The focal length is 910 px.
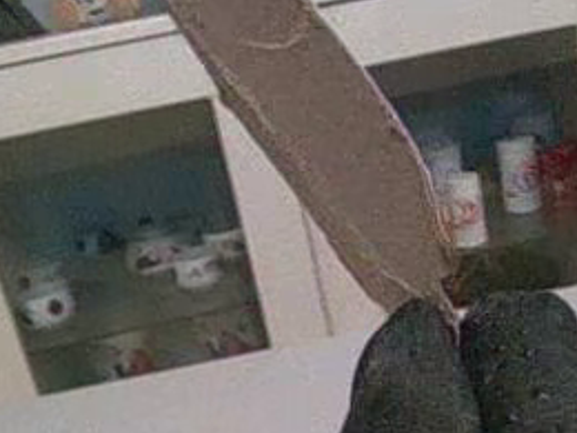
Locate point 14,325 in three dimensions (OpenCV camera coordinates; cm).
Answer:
(-26.2, 10.7, 90.3)

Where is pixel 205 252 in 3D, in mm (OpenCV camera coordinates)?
(-82, 38, 933)

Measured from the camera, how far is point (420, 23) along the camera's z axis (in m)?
0.853

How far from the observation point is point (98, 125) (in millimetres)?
877

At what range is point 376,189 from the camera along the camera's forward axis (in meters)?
0.106

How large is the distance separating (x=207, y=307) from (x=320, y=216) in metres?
0.845

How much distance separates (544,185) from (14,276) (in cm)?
54.2

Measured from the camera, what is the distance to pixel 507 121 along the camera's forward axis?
0.915 m

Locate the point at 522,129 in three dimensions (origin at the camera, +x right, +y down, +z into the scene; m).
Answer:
(0.242, -0.088, 0.921)

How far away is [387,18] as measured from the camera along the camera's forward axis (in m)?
0.852

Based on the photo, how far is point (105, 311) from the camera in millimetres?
951

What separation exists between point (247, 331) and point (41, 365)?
0.207 m

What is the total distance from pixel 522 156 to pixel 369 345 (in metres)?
0.868

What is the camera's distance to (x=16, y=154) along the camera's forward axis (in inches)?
34.74

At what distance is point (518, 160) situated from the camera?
3.036ft

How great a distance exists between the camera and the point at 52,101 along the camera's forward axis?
86.0 centimetres

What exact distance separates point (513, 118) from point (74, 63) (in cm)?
42.7
